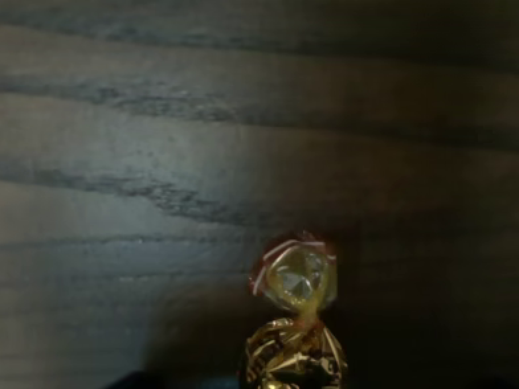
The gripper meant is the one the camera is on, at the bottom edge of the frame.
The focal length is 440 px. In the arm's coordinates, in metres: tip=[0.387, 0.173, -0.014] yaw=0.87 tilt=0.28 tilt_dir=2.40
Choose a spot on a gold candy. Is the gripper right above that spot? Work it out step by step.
Gold candy: pixel (295, 357)
Spot straight below the gripper: (324, 375)
Error right in the picture ≈ -0.006 m
Error up in the picture ≈ 0.013 m
Picture right, in the arm's axes = (cos(yaw), sin(yaw)) = (cos(0.87), sin(0.87)) = (0.645, 0.764)
Picture up, in the arm's axes = (-sin(yaw), cos(yaw)) = (-0.764, 0.645)
Move = error right × picture right + error up × picture up = -0.006 × (0.645, 0.764) + 0.013 × (-0.764, 0.645) = (-0.014, 0.004) m
New position = tip + move = (0.387, 0.173) + (-0.014, 0.004) = (0.373, 0.177) m
Length of the move = √((-0.014)² + 0.004²) = 0.015 m
Lined up (within 0.02 m)? 0.015 < 0.02, so yes
